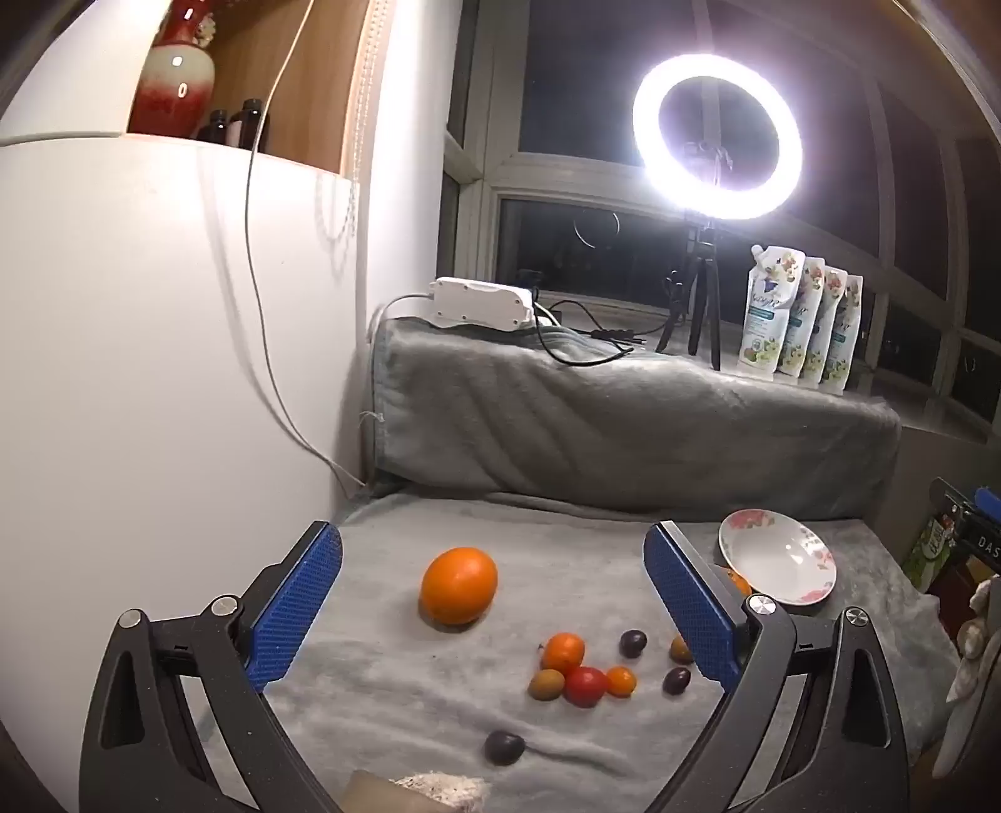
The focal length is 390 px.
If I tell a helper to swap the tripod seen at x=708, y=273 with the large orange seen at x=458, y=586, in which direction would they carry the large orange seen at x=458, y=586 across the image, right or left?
Right
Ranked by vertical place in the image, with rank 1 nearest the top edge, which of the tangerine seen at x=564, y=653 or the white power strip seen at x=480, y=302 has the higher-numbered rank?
The tangerine
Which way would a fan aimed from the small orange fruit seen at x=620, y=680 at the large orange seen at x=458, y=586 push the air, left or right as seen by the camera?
Left
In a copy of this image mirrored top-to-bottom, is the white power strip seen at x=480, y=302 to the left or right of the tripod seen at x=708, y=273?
Left
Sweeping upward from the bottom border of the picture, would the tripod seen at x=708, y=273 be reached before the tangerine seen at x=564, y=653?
No
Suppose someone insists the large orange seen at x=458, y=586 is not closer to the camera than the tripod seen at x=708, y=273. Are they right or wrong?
Wrong
